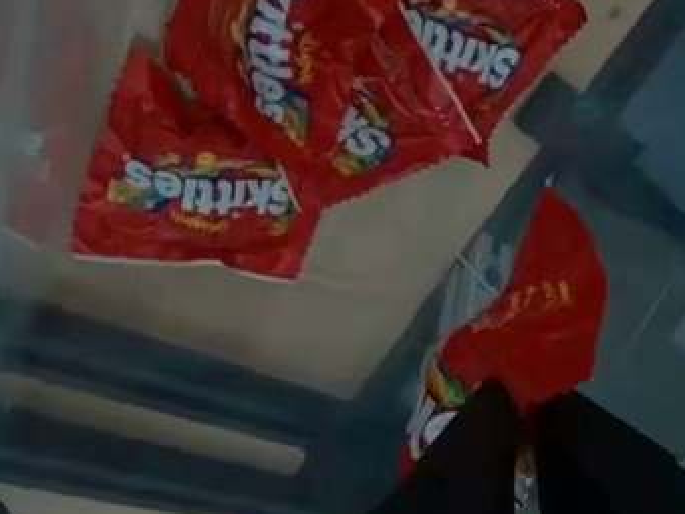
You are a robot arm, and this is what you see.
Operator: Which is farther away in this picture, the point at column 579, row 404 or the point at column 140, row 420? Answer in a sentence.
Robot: Given the point at column 579, row 404 and the point at column 140, row 420, the farther one from the lens is the point at column 140, row 420.
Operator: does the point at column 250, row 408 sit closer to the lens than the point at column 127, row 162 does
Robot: No.
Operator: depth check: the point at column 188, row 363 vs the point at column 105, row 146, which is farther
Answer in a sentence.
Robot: Measured from the camera, the farther of the point at column 188, row 363 and the point at column 105, row 146 is the point at column 188, row 363.
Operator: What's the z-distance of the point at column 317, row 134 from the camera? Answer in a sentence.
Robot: Seen from the camera, the point at column 317, row 134 lies at a depth of 19.8 cm.
